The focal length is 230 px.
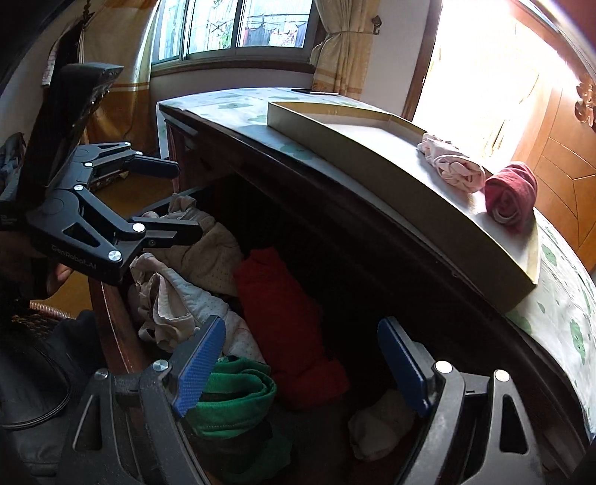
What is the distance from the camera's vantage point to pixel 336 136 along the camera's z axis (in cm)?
16.5

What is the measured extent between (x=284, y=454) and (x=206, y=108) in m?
0.468

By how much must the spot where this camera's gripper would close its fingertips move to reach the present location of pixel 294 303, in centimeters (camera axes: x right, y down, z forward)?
(-0.7, 0.4, 7.0)

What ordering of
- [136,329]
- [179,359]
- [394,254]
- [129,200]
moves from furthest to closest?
[129,200] > [136,329] > [394,254] > [179,359]

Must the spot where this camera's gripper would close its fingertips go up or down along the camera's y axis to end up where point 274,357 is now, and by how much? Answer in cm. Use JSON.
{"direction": "down", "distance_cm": 4.6}

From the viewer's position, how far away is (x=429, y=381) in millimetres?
62

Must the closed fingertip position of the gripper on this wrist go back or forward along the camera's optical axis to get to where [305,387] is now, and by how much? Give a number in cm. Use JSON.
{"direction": "forward", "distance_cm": 3.6}

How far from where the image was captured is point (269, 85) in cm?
103.4

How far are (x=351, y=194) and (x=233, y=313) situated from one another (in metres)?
0.140

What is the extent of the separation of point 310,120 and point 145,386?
21.9 cm

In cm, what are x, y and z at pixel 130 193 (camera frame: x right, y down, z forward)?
(-115.8, -43.7, 118.3)

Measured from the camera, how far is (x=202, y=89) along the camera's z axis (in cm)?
113.3

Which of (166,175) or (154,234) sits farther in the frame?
(166,175)

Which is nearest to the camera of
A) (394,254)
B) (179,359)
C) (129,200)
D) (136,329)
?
(179,359)

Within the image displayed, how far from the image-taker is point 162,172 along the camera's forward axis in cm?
16.6

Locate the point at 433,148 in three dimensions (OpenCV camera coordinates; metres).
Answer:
(0.166, -0.139, 0.230)

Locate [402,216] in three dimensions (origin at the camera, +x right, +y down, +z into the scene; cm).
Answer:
(6.8, -2.8, 14.3)

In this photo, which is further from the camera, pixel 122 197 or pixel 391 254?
pixel 122 197

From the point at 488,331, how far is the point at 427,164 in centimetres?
22.7

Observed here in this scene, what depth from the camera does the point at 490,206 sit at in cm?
17.7

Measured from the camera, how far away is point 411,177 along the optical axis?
125mm

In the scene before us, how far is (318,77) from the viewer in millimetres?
860

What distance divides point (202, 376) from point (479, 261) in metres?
0.153

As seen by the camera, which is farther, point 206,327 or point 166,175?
point 166,175

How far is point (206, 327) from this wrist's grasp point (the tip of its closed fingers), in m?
0.056

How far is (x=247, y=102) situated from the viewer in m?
0.358

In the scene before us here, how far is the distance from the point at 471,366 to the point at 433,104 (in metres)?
1.322
